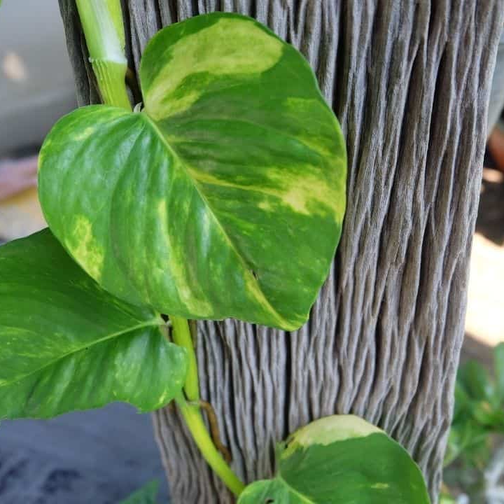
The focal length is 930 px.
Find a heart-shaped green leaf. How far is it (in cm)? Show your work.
Location: (206, 178)
Edges: (112, 290), (303, 59)
Apparent span = √((303 − 112)² + (290 − 59)²) = 300 px
True span ≈ 9.3 cm
Distance = focal length × true span / apparent span = 930 × 9.3 / 300 = 28.8 cm
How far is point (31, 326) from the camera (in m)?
0.325
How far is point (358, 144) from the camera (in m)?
0.313
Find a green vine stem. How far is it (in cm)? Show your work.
Location: (197, 411)
Edges: (172, 316), (234, 494)
Apparent span = √((234 − 172)² + (494 − 316)²) = 188 px
True span ≈ 7.5 cm
Distance = focal length × true span / apparent span = 930 × 7.5 / 188 = 37.1 cm
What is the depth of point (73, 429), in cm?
54.5
